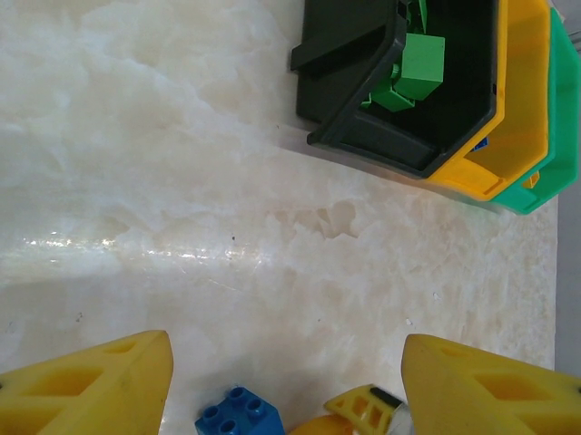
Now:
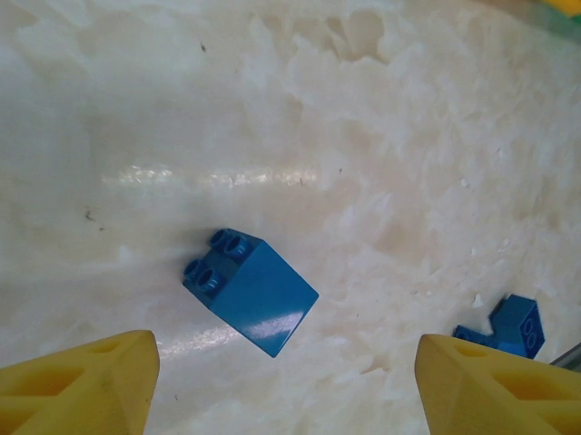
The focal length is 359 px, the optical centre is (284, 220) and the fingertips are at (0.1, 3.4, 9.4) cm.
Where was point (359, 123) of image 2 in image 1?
[335, 283]
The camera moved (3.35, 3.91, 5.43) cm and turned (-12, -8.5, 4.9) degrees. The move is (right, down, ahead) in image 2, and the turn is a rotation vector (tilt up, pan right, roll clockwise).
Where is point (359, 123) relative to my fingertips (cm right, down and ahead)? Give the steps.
Match in image 1: (335, 283)
Lens distortion: small
Corrected for the turn = (335, 283) rotated by (12, 8.5, -4.9) degrees = (392, 201)
Shift in y = 201 − 123 = 78 px
Pixels from centre = 201 − 220 = -19 px
Depth = (focal length × move down − pixels from centre × move ahead) ÷ shift = (359 × 3.91 − (-19) × 5.43) ÷ 78 = (1403.69 − (-103.17)) ÷ 78 = 1506.86 ÷ 78 = 19.3 cm
Right of the camera = (x − centre x) × depth ÷ focal length = (359 − 284) × 19.3 ÷ 359 = 4.0 cm
Down from the camera = (y − centre y) × depth ÷ focal length = (123 − 220) × 19.3 ÷ 359 = -5.2 cm
From the fingertips = (right, down, depth) − fingertips = (4.0, -5.2, 19.3) − (0.1, 3.4, 9.4) = (3.9, -8.6, 9.9) cm
If I closed now, would that point be between the fingertips? no
